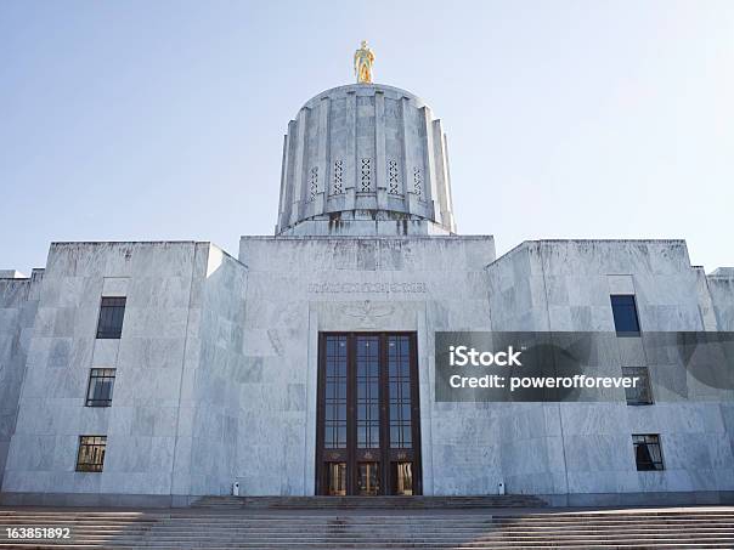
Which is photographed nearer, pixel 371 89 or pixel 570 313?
pixel 570 313

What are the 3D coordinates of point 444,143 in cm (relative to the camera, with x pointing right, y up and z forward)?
(503, 855, 3780)

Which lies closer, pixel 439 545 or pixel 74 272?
pixel 439 545

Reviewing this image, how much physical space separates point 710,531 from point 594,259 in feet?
41.3

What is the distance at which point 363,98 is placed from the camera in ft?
120

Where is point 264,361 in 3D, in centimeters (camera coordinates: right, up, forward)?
(-489, -411, 2767)

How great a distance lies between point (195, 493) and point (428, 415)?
1058 centimetres

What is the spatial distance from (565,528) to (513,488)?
8288 millimetres

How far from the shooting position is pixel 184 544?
16.5 m

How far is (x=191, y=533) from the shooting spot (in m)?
17.0

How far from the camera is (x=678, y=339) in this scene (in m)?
25.4

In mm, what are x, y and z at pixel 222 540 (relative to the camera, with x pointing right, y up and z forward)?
(-4105, -7586, 16556)

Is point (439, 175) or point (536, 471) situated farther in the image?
point (439, 175)

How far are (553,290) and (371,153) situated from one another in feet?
47.9

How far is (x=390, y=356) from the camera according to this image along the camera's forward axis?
28217 millimetres

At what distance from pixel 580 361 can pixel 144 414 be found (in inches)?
726

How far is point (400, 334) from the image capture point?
2857cm

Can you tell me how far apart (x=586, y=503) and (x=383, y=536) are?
10057mm

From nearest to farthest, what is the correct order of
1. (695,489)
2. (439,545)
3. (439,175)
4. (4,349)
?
1. (439,545)
2. (695,489)
3. (4,349)
4. (439,175)

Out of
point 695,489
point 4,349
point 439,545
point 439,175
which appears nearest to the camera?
point 439,545

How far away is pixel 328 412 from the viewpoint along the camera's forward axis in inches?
1076

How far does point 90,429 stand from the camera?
24.0 m

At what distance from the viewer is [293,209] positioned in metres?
35.1
